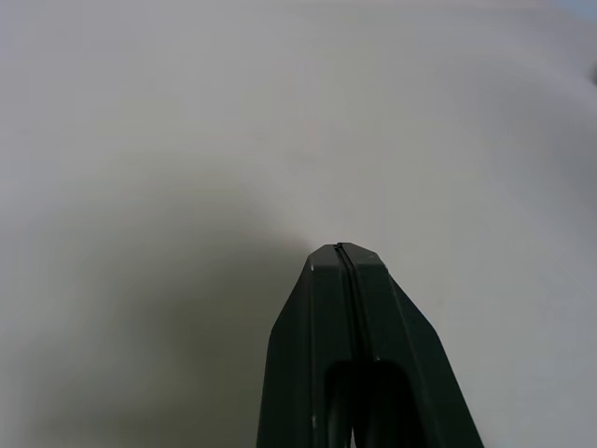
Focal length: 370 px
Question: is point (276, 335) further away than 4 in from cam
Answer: no

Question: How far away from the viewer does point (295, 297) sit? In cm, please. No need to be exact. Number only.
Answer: 7

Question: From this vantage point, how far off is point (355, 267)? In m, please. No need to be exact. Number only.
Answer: 0.07

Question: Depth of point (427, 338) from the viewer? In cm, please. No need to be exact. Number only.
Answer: 6

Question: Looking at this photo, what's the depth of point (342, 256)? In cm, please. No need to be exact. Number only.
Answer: 8

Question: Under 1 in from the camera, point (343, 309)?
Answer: no

